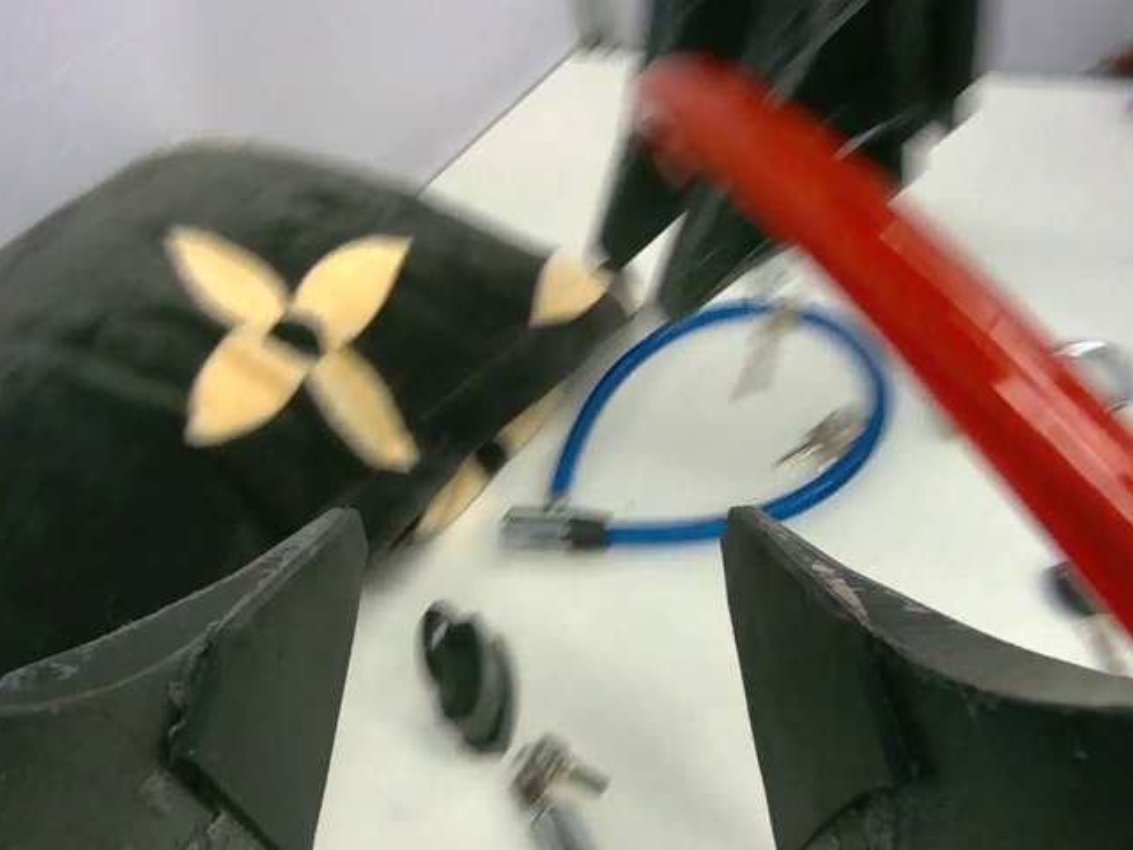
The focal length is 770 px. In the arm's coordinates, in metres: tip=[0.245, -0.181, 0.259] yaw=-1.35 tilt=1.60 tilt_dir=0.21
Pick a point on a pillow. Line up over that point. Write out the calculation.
Pillow: pixel (254, 349)
Going straight down, the gripper lands at: (721, 837)
Error right in the picture ≈ -0.187 m
Error up in the picture ≈ 0.204 m
Picture right, in the arm's axes = (cos(yaw), sin(yaw)) = (cos(-1.35), sin(-1.35)) = (0.219, -0.976)
Picture up, in the arm's axes = (-sin(yaw), cos(yaw)) = (0.976, 0.219)
Move = error right × picture right + error up × picture up = -0.187 × (0.219, -0.976) + 0.204 × (0.976, 0.219) = (0.158, 0.227) m
Goal = tip + move = (0.245, -0.181) + (0.158, 0.227) = (0.403, 0.046) m
Distance to move = √(0.158² + 0.227²) = 0.277 m
Lined up before moving (within 0.02 m)? 0.277 ≥ 0.02, so no
